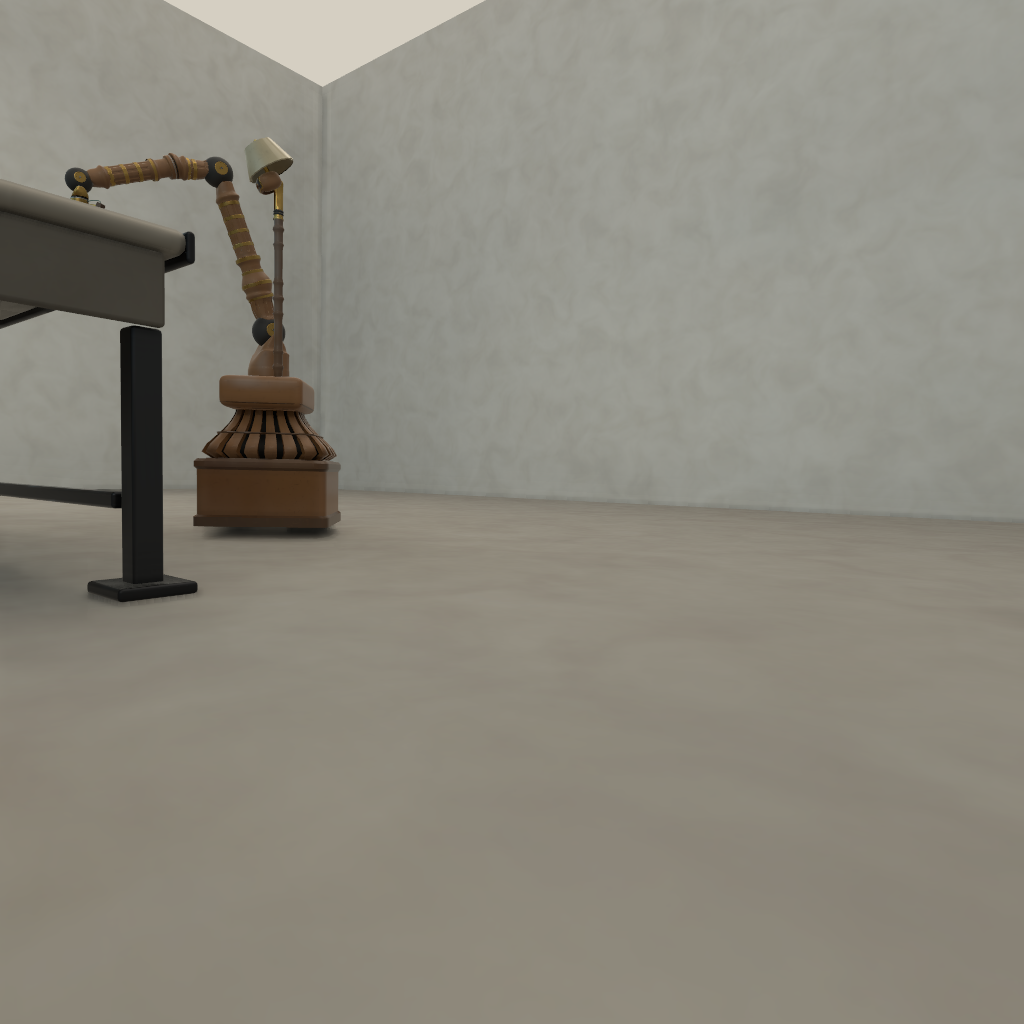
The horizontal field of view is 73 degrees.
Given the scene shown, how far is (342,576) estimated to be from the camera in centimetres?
196.2

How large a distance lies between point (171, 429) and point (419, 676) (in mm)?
9288

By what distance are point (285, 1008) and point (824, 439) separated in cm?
672.5

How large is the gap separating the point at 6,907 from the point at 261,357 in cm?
294.7

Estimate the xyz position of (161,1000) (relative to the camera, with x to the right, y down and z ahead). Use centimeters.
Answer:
(-19.9, 27.7, 39.2)

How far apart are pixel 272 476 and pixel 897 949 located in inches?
114.77

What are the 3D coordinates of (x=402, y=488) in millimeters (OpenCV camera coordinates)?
(-1559, -335, 9827)

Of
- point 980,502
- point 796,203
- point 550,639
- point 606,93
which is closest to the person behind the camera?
point 550,639

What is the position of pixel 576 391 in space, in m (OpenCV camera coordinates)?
(0.745, -1.392, 7.975)

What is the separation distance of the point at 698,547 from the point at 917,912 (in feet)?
8.411

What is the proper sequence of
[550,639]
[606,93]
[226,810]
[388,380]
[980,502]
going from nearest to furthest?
[226,810] → [550,639] → [980,502] → [606,93] → [388,380]

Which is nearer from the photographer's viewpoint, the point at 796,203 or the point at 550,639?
the point at 550,639

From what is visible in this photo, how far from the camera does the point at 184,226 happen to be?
9.111 m

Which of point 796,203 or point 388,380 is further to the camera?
point 388,380

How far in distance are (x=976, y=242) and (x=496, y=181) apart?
534.1cm

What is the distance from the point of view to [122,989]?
1.310 feet

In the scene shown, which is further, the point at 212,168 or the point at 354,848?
the point at 212,168

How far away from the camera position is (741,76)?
21.981 ft

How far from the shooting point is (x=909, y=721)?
0.875 m

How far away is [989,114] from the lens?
5.501 meters

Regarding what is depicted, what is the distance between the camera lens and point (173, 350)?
9.082 meters

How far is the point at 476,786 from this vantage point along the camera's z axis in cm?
66.7

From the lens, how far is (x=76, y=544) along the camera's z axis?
260.1cm
